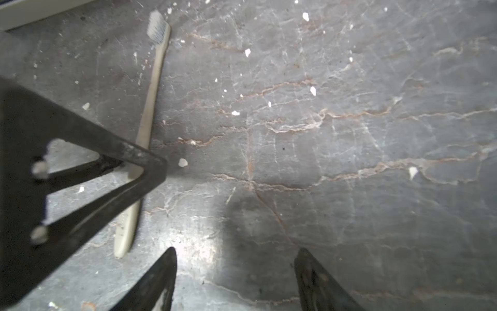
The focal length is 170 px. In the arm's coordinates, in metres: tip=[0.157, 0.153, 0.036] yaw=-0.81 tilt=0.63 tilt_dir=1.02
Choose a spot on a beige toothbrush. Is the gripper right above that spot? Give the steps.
Beige toothbrush: at (159, 28)
Where the gripper would land: (248, 238)
Gap right in the image ≈ -0.078 m
Gap up in the image ≈ 0.162 m
Image right, in the arm's axes = (cos(yaw), sin(yaw)) = (cos(-0.81), sin(-0.81)) = (0.689, -0.724)
Image up, in the arm's axes = (-sin(yaw), cos(yaw)) = (0.724, 0.689)
Move = gap right × image right + gap up × image up = -0.078 × (0.689, -0.724) + 0.162 × (0.724, 0.689) = (0.064, 0.168) m
Goal = tip + move = (0.157, 0.153) + (0.064, 0.168) = (0.221, 0.321) m
Length of the move = √(0.064² + 0.168²) = 0.180 m
Lined up (within 0.02 m)? 0.180 ≥ 0.02, so no
